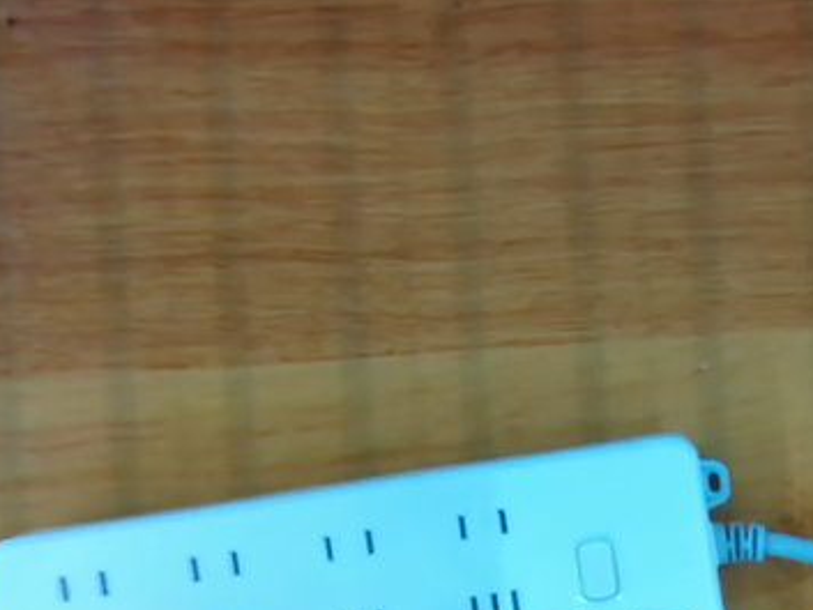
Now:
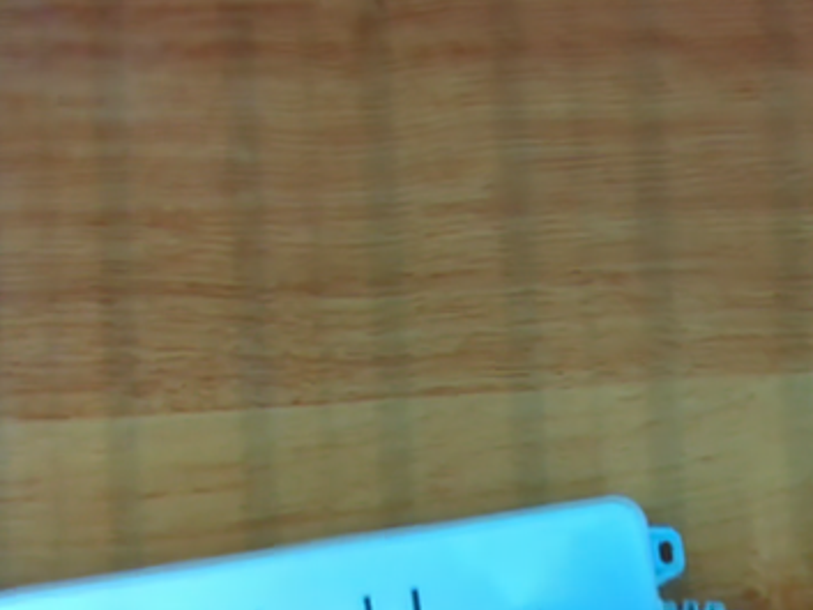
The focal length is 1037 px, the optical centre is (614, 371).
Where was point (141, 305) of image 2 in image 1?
[253, 269]
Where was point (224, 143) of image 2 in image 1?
[323, 127]
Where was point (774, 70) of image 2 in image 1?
[807, 59]
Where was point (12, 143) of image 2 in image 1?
[137, 128]
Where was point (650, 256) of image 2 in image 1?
[697, 225]
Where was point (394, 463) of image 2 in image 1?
[475, 407]
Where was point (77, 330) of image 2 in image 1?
[197, 291]
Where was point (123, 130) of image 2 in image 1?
[234, 115]
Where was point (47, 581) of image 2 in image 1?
[173, 509]
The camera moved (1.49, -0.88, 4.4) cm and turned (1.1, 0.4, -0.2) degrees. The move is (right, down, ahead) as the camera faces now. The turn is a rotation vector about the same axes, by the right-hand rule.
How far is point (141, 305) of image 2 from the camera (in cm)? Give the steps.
Same point in image 1: (253, 269)
Lens distortion: small
Without the rotation = (253, 269) rotated by (-1.1, -0.4, 0.2) degrees = (246, 288)
Shift in x = 246 − 141 = 105 px
Pixels from centre = 246 − 614 = -368 px
Depth = (focal length × move right − pixels from centre × move ahead) ÷ shift = (1037 × 1.49 − (-368) × 4.4) ÷ 105 = (1545.13 − (-1619.2)) ÷ 105 = 3164.33 ÷ 105 = 30.1 cm
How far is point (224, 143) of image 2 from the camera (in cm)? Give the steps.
Same point in image 1: (323, 127)
Lens distortion: small
Without the rotation = (323, 127) rotated by (-1.1, -0.4, 0.2) degrees = (317, 146)
Shift in x = 317 − 224 = 93 px
Pixels from centre = 317 − 614 = -297 px
Depth = (focal length × move right − pixels from centre × move ahead) ÷ shift = (1037 × 1.49 − (-297) × 4.4) ÷ 93 = (1545.13 − (-1306.8)) ÷ 93 = 2851.93 ÷ 93 = 30.7 cm
